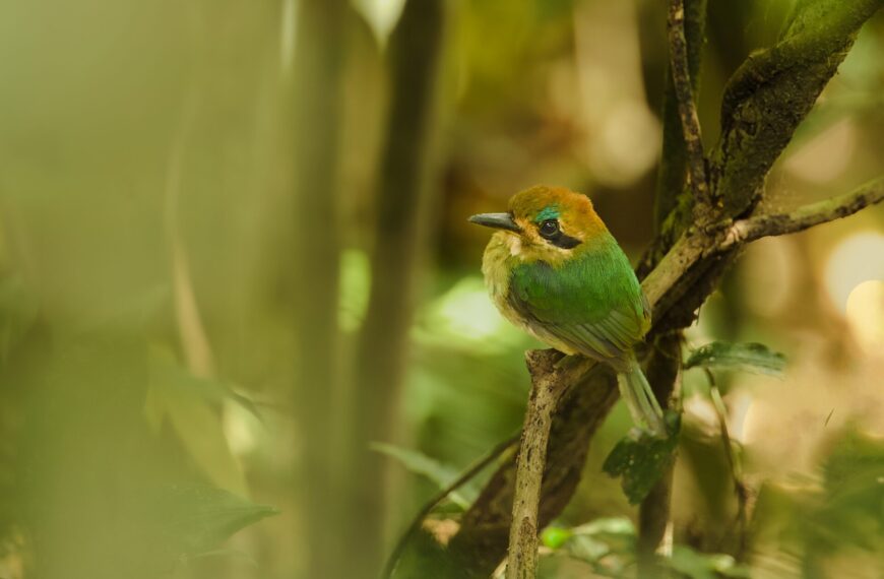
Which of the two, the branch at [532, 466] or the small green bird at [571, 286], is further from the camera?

the small green bird

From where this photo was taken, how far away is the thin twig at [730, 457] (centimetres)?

80.6 cm

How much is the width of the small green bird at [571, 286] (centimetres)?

6.5 cm

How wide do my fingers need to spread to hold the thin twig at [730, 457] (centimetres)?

0.6 cm

